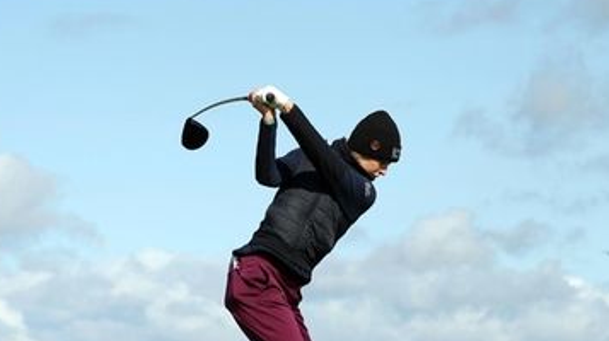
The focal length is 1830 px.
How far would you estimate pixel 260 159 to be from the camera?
1147 cm

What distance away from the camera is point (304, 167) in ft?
37.6

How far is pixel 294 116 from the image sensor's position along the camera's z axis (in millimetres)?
11084

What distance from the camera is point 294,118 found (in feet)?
36.4

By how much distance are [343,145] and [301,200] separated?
518mm

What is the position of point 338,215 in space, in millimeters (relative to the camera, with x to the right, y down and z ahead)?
(213, 282, 11449)

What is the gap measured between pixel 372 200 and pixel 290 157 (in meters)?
0.58

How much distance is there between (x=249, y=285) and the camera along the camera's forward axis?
449 inches

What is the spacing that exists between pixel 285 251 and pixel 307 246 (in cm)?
15

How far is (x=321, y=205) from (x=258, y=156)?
506 millimetres

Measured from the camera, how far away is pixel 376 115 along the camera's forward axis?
11639mm

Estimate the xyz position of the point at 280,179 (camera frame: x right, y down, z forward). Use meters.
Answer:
(-0.15, 0.06, 11.51)

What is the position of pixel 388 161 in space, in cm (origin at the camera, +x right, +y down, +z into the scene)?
(53, -6, 1162)

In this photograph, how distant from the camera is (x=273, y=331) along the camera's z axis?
11.4 m

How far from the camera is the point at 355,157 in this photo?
11589mm

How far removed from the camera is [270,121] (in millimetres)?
11439
